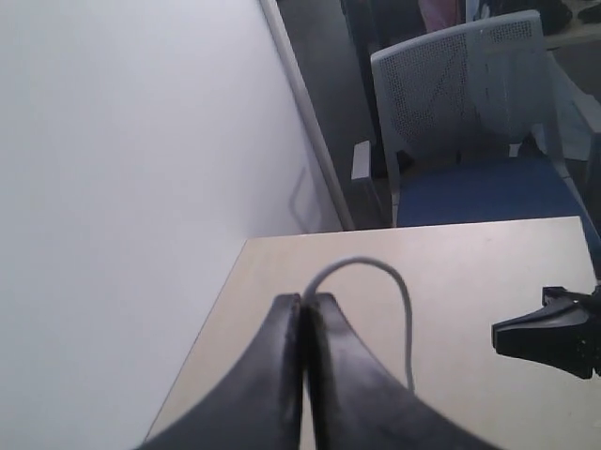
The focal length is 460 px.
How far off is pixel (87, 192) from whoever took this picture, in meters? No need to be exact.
0.69 m
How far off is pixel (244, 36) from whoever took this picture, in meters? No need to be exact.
1.18 m
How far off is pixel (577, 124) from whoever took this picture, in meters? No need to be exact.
1.40 m
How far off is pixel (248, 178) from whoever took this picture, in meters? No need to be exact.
1.17 m
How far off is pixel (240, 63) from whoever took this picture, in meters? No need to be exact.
1.16 m
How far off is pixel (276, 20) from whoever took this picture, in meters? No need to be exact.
1.33 m
